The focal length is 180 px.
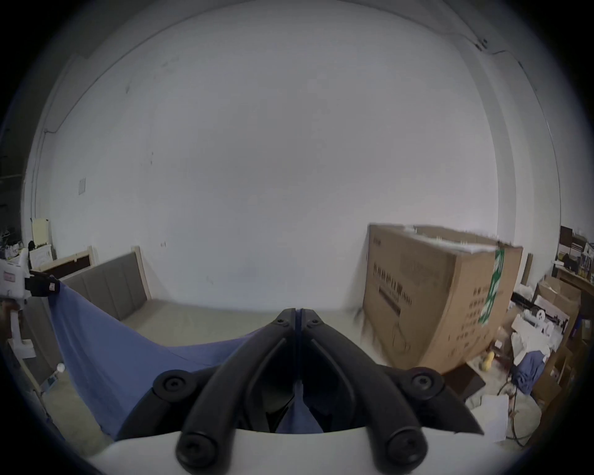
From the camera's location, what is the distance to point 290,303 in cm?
98.5

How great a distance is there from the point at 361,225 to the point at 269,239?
495 millimetres

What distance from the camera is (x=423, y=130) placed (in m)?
0.773

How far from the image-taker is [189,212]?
35.35 inches

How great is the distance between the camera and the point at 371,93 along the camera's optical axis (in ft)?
2.455

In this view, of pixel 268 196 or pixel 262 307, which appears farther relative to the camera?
pixel 262 307

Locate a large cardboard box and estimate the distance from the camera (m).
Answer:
[433,298], 0.382 m

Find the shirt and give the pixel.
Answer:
(107, 349)

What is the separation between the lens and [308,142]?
828mm

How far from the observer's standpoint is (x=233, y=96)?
0.772 meters

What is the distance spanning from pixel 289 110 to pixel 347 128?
0.329 meters

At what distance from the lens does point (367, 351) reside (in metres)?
0.617

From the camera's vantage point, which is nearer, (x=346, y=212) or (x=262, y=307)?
(x=346, y=212)

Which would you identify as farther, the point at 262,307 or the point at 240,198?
the point at 262,307

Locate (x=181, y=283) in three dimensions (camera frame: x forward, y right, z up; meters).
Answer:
(0.974, -0.759, -0.302)

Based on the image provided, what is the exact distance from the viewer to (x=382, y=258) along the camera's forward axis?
0.763 metres

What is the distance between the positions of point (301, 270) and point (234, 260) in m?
0.379

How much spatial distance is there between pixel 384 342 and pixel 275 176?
3.149ft

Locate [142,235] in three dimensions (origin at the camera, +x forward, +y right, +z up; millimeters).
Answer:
(921, -1072, 19)
